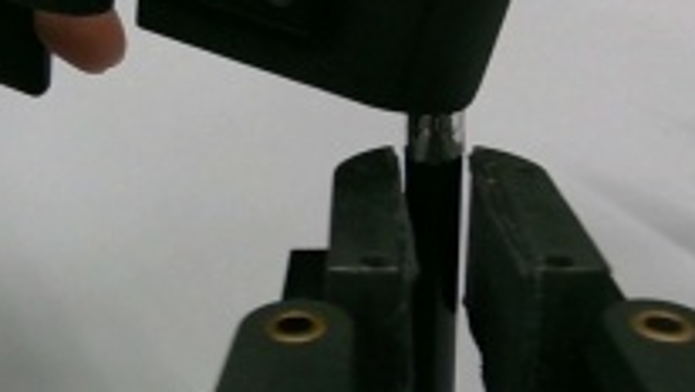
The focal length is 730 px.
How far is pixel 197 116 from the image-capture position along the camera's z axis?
34.3cm

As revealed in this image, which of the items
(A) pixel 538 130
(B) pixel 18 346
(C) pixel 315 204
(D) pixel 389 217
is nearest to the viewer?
(D) pixel 389 217

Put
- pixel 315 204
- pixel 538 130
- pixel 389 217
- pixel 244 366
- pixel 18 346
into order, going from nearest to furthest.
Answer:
pixel 244 366 → pixel 389 217 → pixel 18 346 → pixel 315 204 → pixel 538 130

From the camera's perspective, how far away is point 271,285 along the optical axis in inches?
10.44

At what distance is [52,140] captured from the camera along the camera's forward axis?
1.101 ft

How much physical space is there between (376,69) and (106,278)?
0.691 ft

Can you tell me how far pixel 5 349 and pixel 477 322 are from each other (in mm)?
207

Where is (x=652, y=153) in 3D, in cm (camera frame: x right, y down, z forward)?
(12.9, -1.8, 30.5)

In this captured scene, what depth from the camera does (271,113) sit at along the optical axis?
0.342 metres

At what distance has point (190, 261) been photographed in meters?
0.276

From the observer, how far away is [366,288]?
7.7 cm

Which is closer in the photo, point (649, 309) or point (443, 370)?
point (649, 309)

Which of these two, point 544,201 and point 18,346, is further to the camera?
point 18,346

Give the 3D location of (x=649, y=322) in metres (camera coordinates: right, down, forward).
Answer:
(0.030, 0.012, 0.072)

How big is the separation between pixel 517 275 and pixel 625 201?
0.226 m

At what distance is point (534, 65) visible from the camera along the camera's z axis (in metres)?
0.358

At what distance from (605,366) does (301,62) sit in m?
0.050

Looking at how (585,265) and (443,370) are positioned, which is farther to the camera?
(443,370)

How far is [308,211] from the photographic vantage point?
292 millimetres

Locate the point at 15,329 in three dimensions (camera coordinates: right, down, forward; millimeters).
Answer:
(-114, 46, 257)

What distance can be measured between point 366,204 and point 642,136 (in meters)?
0.257

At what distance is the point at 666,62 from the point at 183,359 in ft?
0.873

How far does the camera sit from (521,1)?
40.7 cm
